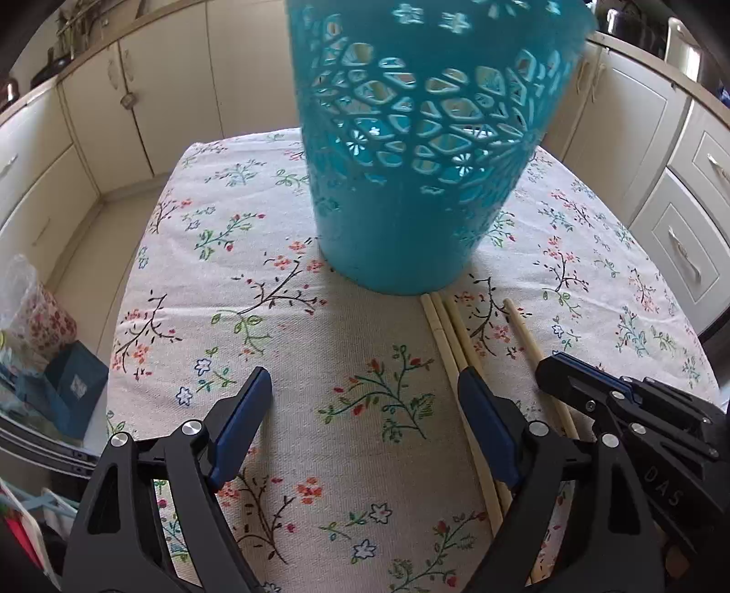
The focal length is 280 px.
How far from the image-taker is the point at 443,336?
0.456 ft

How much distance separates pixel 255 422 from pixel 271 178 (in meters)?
0.19

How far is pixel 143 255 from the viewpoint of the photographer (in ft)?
0.51

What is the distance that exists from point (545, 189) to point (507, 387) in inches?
9.59

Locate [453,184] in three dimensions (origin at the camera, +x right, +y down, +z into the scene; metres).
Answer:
(0.032, -0.039, 0.088)

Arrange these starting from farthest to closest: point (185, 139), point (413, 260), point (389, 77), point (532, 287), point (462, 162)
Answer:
1. point (185, 139)
2. point (532, 287)
3. point (413, 260)
4. point (462, 162)
5. point (389, 77)

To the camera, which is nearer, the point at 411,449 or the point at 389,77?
the point at 389,77

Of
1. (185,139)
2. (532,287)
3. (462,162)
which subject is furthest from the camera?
(185,139)

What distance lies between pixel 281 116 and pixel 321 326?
980mm

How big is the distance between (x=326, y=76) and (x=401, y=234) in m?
0.07

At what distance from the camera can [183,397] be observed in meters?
0.11

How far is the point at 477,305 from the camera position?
15.3 cm

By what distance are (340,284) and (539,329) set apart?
12.2 cm

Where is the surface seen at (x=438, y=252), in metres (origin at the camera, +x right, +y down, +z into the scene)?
(0.035, -0.020, 0.124)

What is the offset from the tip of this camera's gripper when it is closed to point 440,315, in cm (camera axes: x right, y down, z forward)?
(4.3, -2.4, 1.7)

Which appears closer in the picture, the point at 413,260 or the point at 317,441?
the point at 317,441

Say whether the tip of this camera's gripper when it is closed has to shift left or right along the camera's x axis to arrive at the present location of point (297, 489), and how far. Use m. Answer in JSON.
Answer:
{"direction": "left", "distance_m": 0.026}

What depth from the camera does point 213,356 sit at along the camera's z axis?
0.405ft

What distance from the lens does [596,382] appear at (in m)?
0.09

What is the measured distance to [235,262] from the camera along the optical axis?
0.16 m

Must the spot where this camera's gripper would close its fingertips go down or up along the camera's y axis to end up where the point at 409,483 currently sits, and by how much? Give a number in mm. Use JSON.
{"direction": "down", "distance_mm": 43}

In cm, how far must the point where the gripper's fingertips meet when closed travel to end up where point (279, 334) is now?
4.4

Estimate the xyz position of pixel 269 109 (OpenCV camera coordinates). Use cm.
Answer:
(-32.7, -65.5, 78.7)

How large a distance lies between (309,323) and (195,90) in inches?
41.07

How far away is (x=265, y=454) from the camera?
0.10 metres

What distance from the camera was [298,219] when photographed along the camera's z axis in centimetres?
18.5

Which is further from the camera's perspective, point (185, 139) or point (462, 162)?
point (185, 139)
